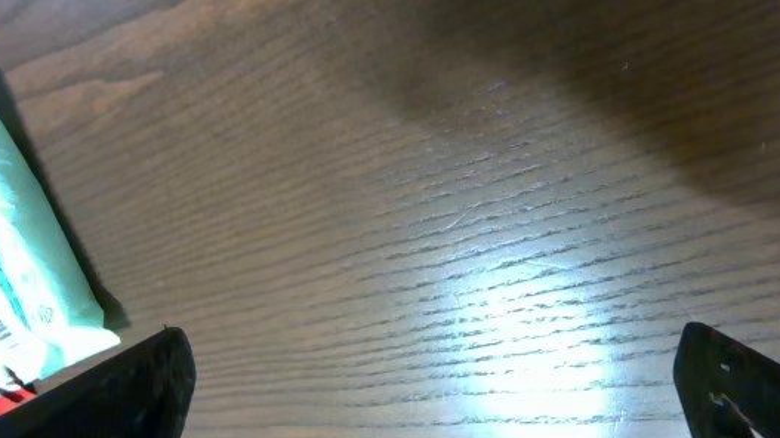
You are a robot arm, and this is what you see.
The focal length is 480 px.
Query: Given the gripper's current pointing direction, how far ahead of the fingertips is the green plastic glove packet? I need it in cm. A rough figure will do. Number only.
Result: 10
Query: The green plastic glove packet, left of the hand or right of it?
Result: left
